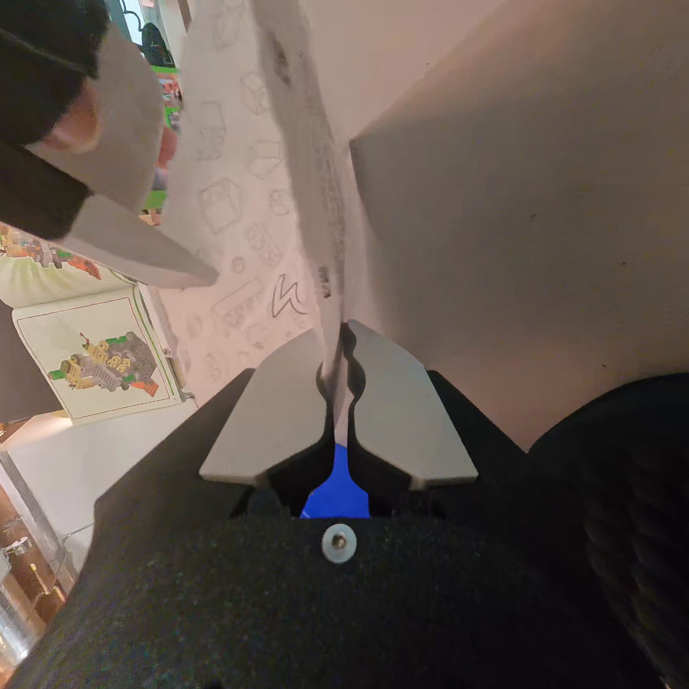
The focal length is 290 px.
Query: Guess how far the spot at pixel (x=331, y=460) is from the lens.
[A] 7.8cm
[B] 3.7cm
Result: A
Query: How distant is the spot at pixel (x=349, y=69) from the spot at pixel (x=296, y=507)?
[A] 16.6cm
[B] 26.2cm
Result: B
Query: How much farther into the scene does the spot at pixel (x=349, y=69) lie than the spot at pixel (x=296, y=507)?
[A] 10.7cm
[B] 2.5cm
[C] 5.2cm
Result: A
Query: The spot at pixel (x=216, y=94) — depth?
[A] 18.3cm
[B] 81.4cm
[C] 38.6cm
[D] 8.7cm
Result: D
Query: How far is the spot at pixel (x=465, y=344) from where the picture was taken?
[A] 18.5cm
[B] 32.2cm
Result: A
